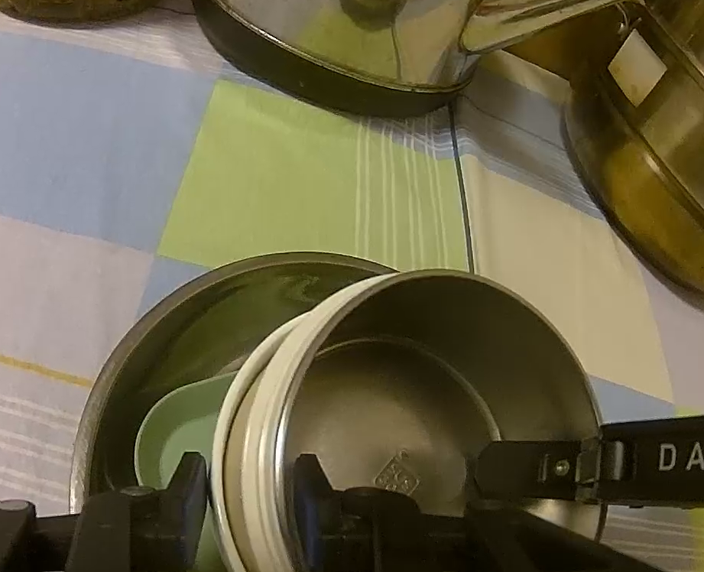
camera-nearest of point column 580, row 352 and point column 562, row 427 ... point column 562, row 427
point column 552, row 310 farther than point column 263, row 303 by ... 109 mm
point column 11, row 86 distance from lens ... 281 mm
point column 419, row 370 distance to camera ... 193 mm
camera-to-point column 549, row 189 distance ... 423 mm
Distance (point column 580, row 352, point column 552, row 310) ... 32 mm
